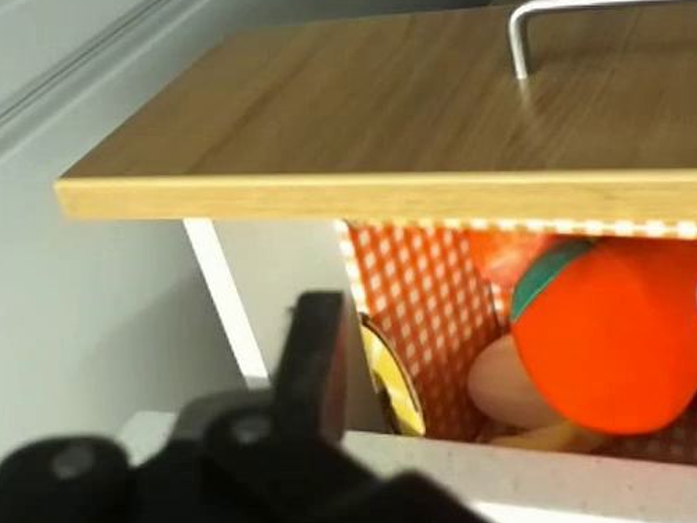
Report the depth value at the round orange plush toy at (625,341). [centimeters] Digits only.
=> 35.8
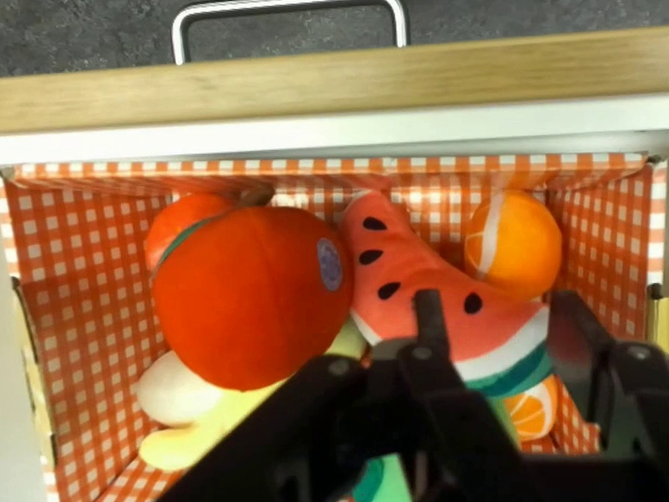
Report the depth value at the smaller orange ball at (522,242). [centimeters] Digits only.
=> 25.0
